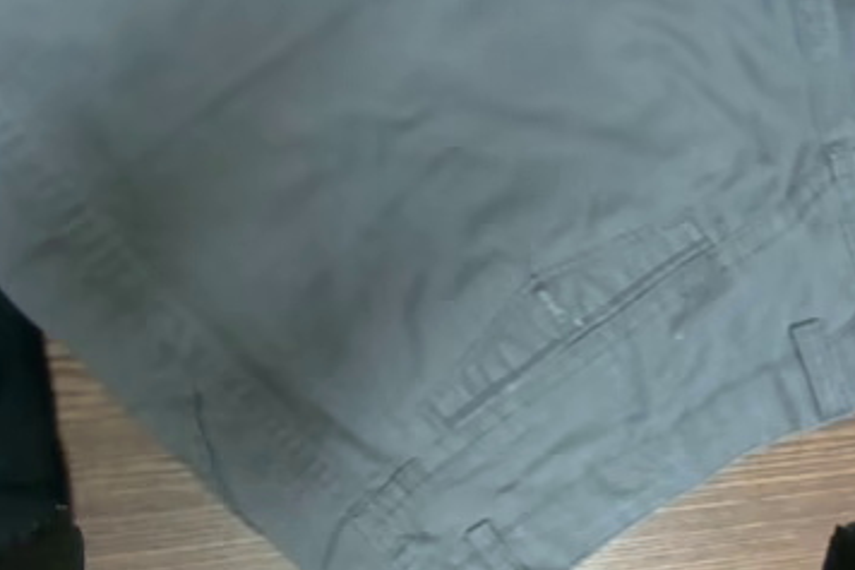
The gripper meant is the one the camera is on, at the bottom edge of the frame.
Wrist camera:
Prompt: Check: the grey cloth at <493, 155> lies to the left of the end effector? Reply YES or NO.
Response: NO

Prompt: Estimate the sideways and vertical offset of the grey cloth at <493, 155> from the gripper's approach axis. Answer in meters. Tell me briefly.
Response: It's 0.014 meters to the right and 0.022 meters down.

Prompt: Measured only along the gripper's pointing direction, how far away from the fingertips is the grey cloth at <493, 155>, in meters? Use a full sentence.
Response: In the gripper's forward direction, the gap from the tips to the grey cloth at <493, 155> measures 0.227 meters.

